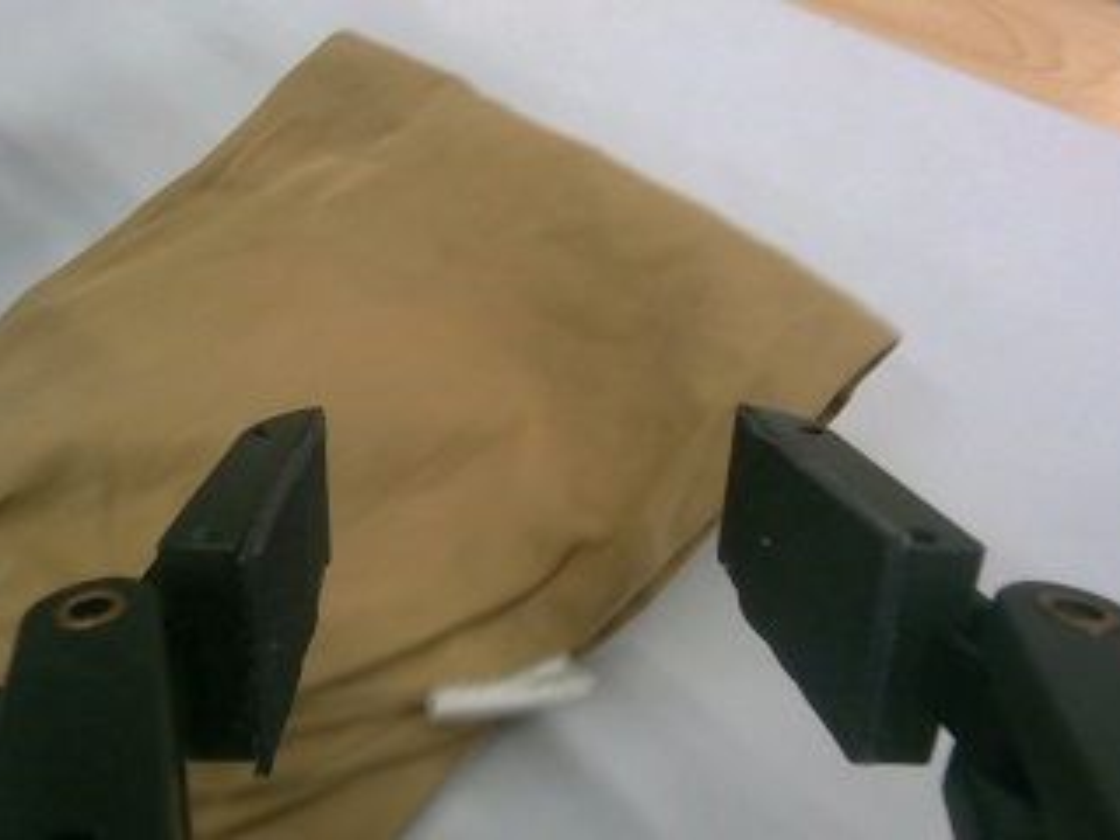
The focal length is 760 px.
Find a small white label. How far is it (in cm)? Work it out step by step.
Pixel: (505, 687)
Edge pixels: (429, 712), (592, 672)
Size in pixels = √((592 − 429)² + (712 − 672)²) = 168 px
True size ≈ 3.3 cm
Distance from the camera = focal length × true size ÷ size in pixels = 760 × 3.3 ÷ 168 = 14.9 cm
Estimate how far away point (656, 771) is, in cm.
14.2
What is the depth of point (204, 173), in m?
0.217
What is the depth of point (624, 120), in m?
0.240
